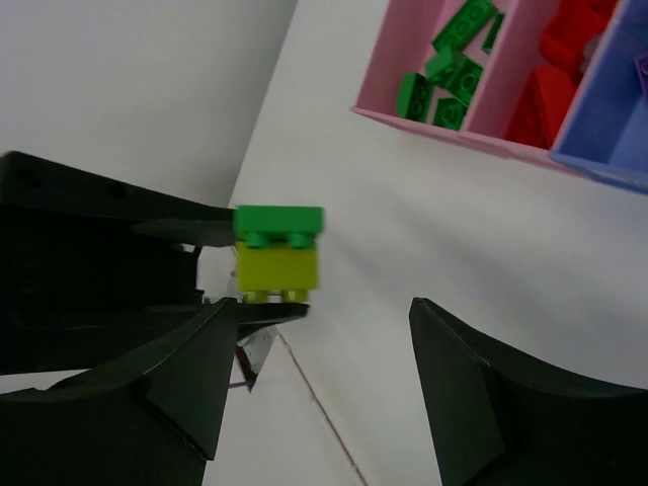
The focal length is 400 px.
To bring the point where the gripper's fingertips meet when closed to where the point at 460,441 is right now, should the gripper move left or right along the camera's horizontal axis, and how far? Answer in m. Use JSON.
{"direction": "right", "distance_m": 0.034}

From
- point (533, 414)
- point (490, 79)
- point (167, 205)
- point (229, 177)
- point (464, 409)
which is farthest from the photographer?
point (229, 177)

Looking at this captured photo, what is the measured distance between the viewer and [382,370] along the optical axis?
17.19 inches

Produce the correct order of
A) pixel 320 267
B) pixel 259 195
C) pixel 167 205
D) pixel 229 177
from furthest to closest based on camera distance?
pixel 229 177
pixel 259 195
pixel 320 267
pixel 167 205

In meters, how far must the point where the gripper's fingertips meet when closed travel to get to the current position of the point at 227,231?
0.06

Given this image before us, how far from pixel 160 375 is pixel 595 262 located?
30.3 cm

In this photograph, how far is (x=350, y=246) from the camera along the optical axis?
504 mm

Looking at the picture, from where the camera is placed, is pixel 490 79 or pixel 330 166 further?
pixel 330 166

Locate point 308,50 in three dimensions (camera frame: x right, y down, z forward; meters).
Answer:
(-0.038, -0.324, 0.649)

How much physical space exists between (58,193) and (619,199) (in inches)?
13.13

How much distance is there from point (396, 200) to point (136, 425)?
0.40 metres

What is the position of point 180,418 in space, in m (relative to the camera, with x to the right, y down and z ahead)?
(-0.035, 0.039, 0.091)

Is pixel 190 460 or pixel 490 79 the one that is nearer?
pixel 190 460

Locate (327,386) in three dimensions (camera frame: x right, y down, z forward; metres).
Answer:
(-0.005, 0.177, 0.509)

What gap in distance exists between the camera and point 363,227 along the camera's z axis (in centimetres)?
48.8

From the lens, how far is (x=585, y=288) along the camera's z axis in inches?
11.29

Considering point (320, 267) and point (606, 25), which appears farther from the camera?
point (320, 267)

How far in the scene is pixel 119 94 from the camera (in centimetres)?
72.6

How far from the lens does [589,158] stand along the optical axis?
26.7cm

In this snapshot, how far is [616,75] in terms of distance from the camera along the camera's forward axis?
244 millimetres

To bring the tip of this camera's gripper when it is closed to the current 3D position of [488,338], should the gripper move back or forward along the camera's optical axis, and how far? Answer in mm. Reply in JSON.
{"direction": "back", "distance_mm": 49}

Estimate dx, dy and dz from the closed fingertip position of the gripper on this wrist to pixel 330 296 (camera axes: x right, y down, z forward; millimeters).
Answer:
(2, 42, 376)

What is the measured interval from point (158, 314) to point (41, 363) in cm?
4.3

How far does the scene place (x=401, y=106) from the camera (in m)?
0.41

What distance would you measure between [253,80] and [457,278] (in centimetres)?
64.9

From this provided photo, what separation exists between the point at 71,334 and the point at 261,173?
23.84 inches

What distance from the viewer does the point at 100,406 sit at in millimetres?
60
